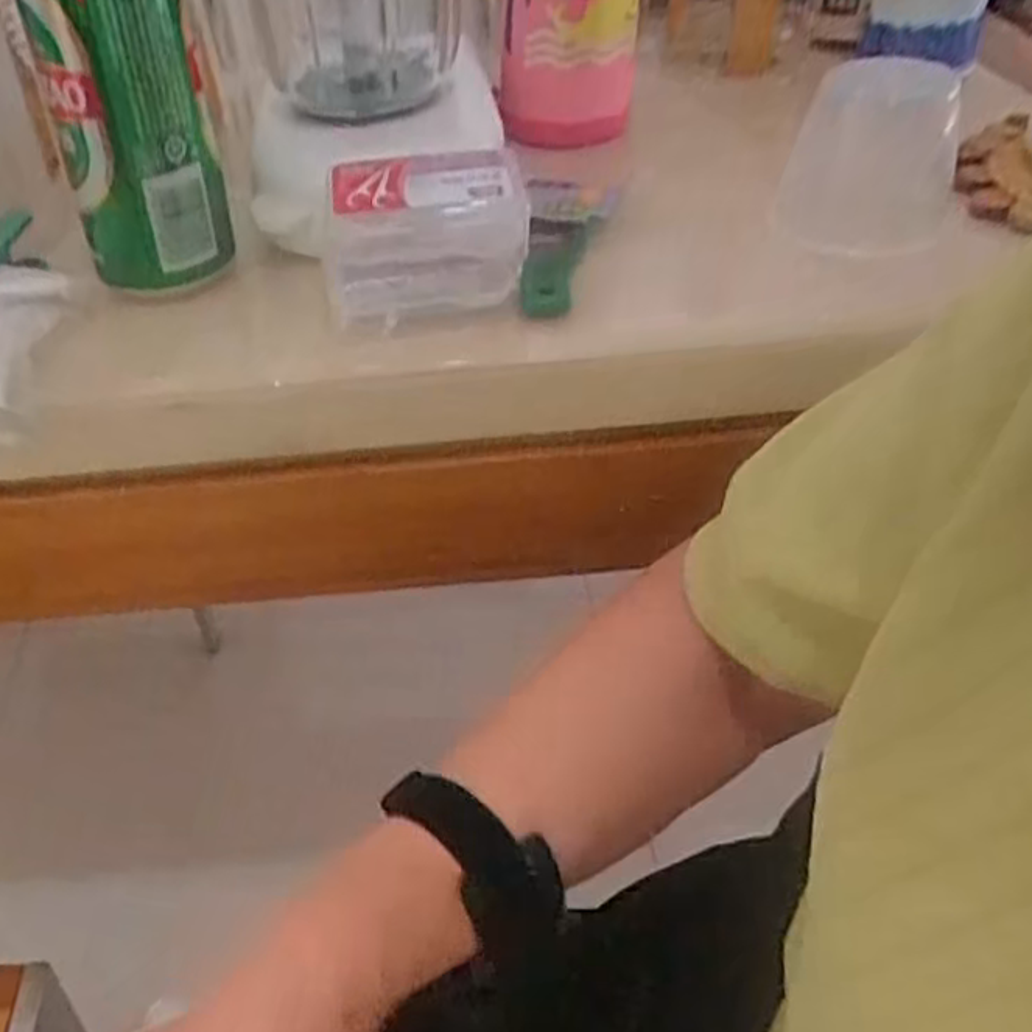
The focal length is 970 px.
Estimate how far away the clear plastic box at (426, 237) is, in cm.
39.1
